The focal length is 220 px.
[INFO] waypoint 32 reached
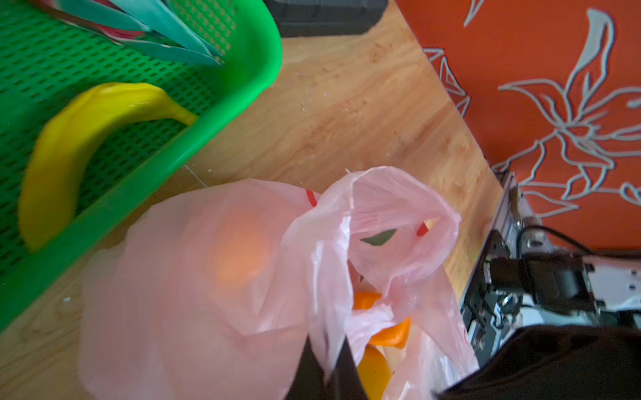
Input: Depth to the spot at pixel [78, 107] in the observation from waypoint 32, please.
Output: The spot at pixel [78, 107] in the observation from waypoint 32 sits about 176 millimetres away.
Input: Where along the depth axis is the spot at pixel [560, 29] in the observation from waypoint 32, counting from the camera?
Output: It's about 432 millimetres away.
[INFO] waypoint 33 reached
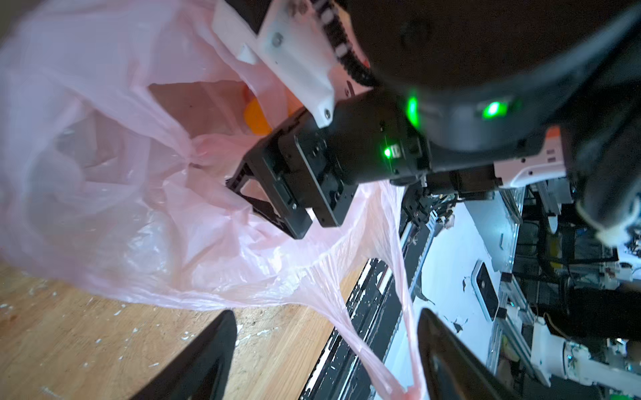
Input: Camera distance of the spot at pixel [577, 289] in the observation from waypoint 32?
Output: Depth: 328 millimetres.
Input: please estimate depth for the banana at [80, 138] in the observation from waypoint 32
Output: 176 millimetres, roughly.
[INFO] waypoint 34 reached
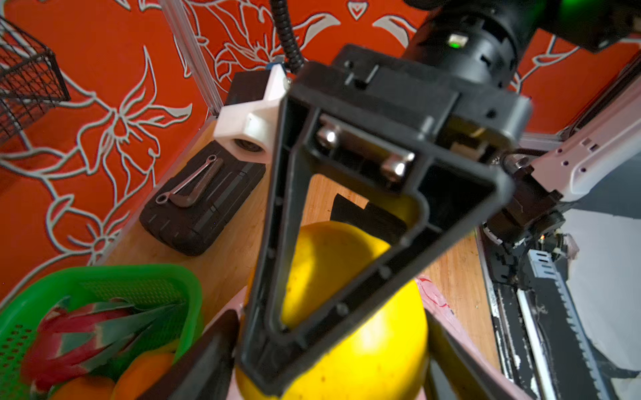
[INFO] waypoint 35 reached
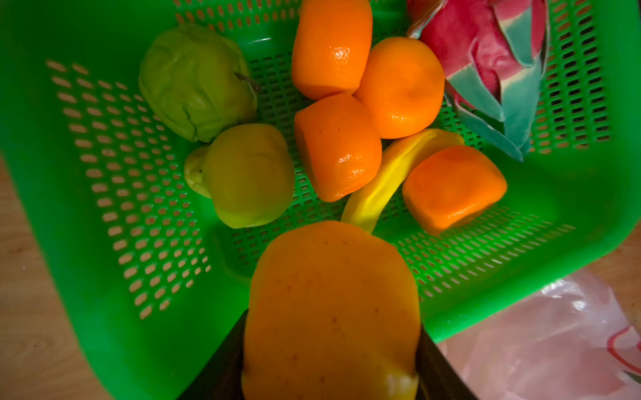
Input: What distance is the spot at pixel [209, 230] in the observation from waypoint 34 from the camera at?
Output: 420 millimetres.
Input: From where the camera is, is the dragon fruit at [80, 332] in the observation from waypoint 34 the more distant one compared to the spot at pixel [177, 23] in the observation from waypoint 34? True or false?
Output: false
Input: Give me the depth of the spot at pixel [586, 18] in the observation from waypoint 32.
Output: Estimated at 406 millimetres.
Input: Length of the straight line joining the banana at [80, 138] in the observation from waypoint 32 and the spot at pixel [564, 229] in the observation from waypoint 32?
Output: Roughly 967 millimetres in a straight line.
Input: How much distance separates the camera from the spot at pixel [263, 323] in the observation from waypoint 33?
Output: The camera is 262 millimetres from the spot at pixel [263, 323] in the observation from waypoint 33.
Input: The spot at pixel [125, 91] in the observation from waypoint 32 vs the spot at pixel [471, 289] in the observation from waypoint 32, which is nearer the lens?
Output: The spot at pixel [125, 91] in the observation from waypoint 32 is nearer.
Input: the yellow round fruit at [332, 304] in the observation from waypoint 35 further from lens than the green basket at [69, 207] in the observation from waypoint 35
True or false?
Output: false
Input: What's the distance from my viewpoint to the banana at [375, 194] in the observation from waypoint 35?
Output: About 191 millimetres from the camera.
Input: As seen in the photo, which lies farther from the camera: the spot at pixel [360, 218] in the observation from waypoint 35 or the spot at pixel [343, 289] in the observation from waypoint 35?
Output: That's the spot at pixel [360, 218] in the observation from waypoint 35.
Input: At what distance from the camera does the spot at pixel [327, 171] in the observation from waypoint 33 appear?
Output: Somewhere near 137 millimetres.
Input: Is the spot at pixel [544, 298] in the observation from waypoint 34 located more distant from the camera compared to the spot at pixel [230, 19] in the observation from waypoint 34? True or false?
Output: false
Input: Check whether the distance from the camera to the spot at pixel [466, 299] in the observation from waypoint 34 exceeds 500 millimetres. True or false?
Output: false
